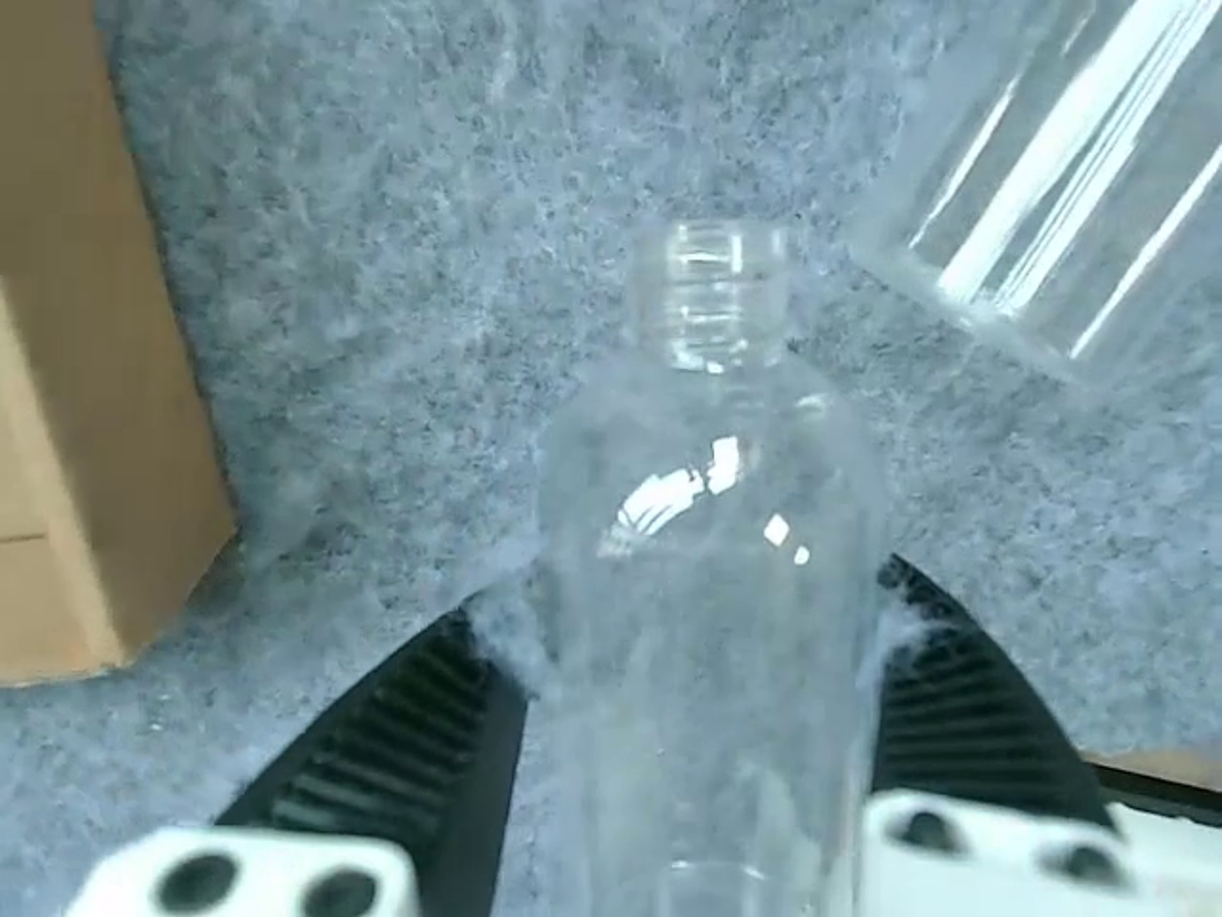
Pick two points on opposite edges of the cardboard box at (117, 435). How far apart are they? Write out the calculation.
True size ≈ 8.2 cm
Edges: (117, 113), (117, 663)
Apparent size = 663 − 113 = 550 px
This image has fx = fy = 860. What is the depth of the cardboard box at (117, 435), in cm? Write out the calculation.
Depth = focal length × true size ÷ apparent size = 860 × 8.2 ÷ 550 = 12.8 cm
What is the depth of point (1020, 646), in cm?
17.0
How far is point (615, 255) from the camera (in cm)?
14.2
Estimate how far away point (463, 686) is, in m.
0.106
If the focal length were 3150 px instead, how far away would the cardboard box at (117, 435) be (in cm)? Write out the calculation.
Depth = focal length × true size ÷ apparent size = 3150 × 8.2 ÷ 550 = 47.0 cm
